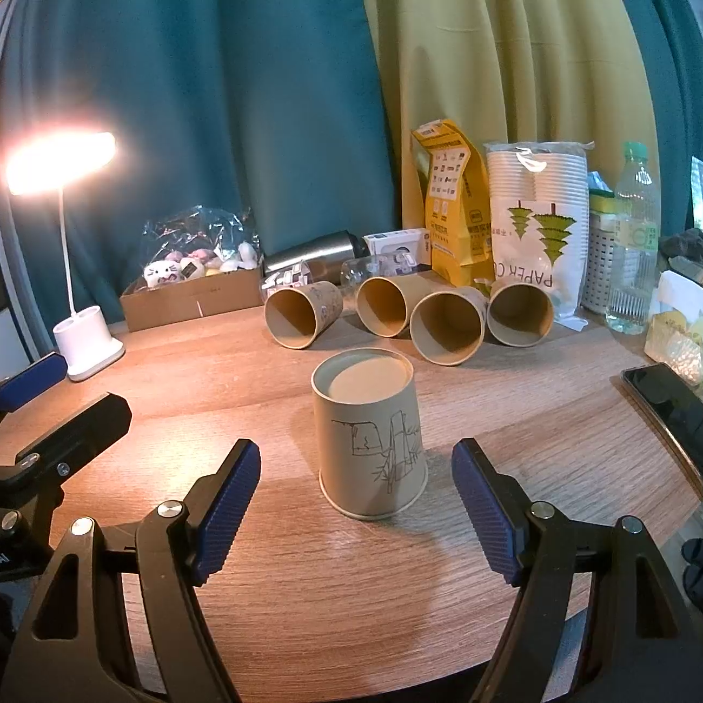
Q: How wide is the tan paper cup where the fingers would close on it, in cm? Round it.
A: around 5 centimetres
Q: Depth comparison between the wooden table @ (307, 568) and the yellow bag: which is farther?
A: the yellow bag
Q: Which is farther out, the tan paper cup or the lit white desk lamp?
A: the lit white desk lamp
Q: distance camera the steel flask
In cm, please. Round it.
A: around 51 centimetres
